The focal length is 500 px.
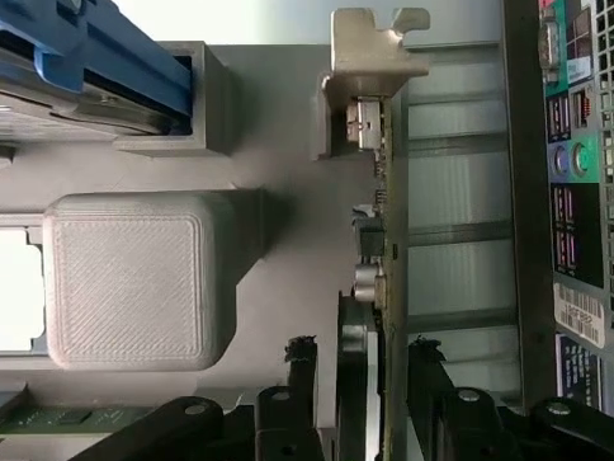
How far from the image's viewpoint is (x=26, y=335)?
0.21 meters

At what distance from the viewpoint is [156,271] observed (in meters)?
0.08

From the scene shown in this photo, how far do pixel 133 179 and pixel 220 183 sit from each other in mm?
37

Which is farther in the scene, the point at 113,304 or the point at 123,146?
the point at 123,146

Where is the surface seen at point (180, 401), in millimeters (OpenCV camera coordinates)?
(-26, 35, 105)

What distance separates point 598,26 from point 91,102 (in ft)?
0.52

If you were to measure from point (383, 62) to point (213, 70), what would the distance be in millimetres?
107

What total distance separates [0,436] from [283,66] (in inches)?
7.28

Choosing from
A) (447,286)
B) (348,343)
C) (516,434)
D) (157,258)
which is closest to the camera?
(157,258)

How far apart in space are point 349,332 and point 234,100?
115 mm

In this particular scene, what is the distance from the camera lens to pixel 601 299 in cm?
16.9

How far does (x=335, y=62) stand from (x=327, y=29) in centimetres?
13.2

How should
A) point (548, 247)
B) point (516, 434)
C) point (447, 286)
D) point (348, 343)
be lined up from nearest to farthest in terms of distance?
point (516, 434), point (348, 343), point (548, 247), point (447, 286)

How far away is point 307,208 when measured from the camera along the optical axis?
21.8 cm

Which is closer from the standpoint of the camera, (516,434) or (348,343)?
(516,434)

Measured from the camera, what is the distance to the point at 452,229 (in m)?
0.22

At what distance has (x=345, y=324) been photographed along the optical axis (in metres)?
0.15

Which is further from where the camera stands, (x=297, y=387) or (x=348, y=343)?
(x=348, y=343)

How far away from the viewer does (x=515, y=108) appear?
0.648ft

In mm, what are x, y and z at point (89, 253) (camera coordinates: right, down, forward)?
(-34, 4, 80)

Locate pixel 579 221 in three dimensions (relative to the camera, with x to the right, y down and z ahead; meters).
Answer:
(0.102, -0.003, 0.180)

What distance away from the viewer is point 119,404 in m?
0.23

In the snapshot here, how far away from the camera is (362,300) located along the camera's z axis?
0.15 metres
